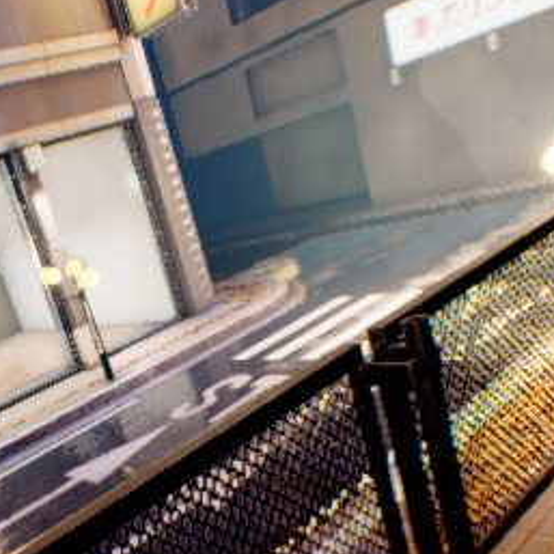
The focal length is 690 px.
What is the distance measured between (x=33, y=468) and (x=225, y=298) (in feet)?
25.6

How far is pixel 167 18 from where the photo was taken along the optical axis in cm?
1301

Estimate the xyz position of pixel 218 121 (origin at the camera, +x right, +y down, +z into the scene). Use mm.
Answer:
(-2368, -5452, 26687)

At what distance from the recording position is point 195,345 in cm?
1273

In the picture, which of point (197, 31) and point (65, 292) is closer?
point (65, 292)

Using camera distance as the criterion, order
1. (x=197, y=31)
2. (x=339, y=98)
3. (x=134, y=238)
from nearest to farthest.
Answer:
(x=134, y=238) < (x=339, y=98) < (x=197, y=31)

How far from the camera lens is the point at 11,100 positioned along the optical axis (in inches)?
483

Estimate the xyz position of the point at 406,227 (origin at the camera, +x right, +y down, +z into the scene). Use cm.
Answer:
(318, -112, 1994)

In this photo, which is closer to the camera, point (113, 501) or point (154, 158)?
point (113, 501)

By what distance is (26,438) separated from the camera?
9.92 metres

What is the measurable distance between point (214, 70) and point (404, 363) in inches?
986

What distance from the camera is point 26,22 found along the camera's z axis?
1245cm

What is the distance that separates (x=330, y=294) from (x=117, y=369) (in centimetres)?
472

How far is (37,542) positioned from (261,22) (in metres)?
24.5

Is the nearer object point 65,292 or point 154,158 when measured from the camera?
point 65,292

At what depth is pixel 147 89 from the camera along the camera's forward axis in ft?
48.0

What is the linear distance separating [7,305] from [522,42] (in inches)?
592

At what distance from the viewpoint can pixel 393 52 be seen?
71.7 ft

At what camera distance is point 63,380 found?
41.5 ft

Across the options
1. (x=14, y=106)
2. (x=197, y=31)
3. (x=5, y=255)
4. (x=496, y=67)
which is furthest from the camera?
(x=197, y=31)

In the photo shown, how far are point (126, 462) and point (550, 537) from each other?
17.0 feet

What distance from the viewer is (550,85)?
19975 mm

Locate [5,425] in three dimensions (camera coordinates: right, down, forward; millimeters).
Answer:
(-4510, 2439, 10655)
